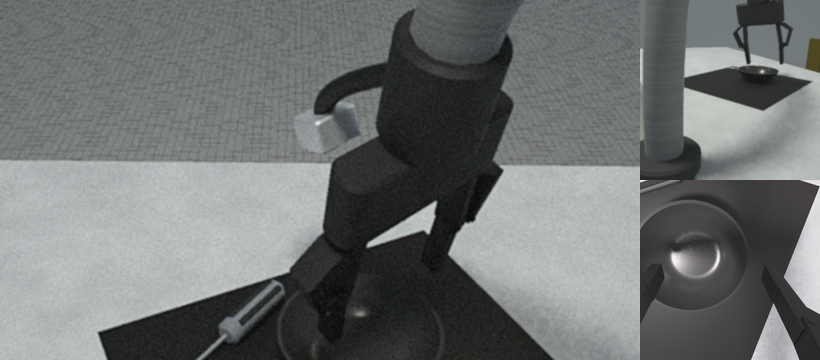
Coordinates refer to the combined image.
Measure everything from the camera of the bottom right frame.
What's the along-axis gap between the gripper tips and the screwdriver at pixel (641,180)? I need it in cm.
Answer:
About 4.3cm
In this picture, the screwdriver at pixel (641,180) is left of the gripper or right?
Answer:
Left
